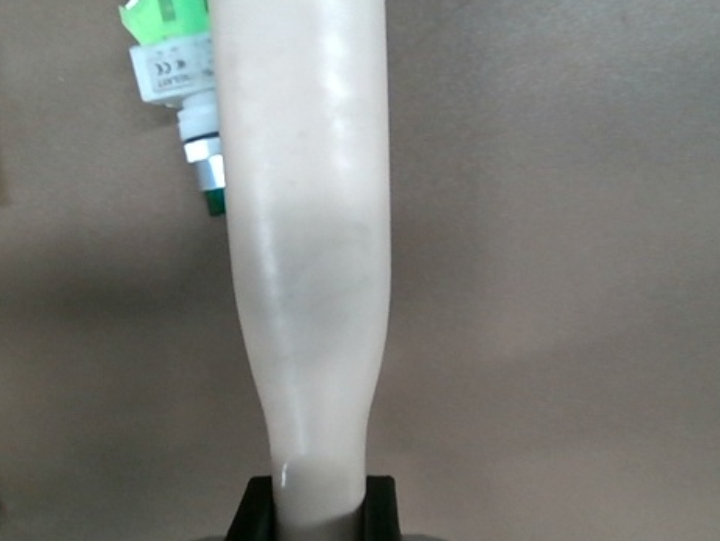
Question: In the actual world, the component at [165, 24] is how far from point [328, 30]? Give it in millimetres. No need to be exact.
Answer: ~55 millimeters

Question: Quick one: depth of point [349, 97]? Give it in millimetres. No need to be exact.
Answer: ~125 millimeters

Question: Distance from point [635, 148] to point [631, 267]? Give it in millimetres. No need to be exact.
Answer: ~36 millimeters

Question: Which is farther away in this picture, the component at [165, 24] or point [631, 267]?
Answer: point [631, 267]

